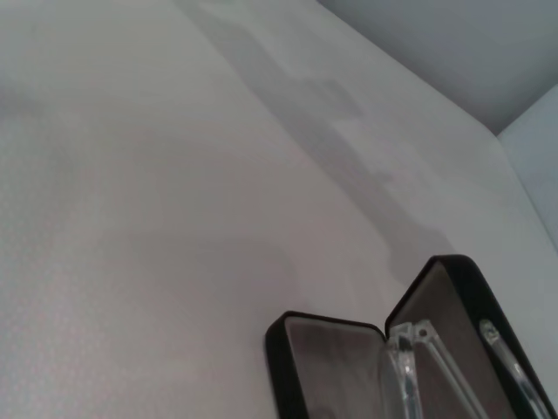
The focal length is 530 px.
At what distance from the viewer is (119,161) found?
0.24 meters

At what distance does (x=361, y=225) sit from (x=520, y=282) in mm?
191

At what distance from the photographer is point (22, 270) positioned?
17.8 centimetres

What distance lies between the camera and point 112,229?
211 millimetres

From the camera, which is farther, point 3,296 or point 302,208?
point 302,208

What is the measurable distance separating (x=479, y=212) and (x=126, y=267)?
370 millimetres

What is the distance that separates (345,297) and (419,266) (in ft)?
0.31

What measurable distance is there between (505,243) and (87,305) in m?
0.40

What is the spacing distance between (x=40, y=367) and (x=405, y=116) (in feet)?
1.44

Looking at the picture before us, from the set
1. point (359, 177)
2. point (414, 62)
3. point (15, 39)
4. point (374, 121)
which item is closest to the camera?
point (15, 39)

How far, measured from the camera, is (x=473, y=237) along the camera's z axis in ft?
1.45

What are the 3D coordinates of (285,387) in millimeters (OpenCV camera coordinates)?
(0, 68, 207)

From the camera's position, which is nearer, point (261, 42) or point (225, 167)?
point (225, 167)

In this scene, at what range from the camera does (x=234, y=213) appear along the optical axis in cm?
26.6

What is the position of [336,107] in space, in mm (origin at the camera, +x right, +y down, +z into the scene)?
(42, -85, 431)

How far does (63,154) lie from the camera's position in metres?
0.22

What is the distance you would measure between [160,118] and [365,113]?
235 mm

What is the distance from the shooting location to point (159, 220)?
0.23m

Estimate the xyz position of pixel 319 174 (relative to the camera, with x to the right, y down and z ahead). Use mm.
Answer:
(23, -24, 346)

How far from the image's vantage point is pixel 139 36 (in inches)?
12.24

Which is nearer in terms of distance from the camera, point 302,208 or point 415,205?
point 302,208

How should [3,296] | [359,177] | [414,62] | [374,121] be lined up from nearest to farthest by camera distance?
1. [3,296]
2. [359,177]
3. [374,121]
4. [414,62]

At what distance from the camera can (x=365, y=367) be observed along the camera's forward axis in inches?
9.25
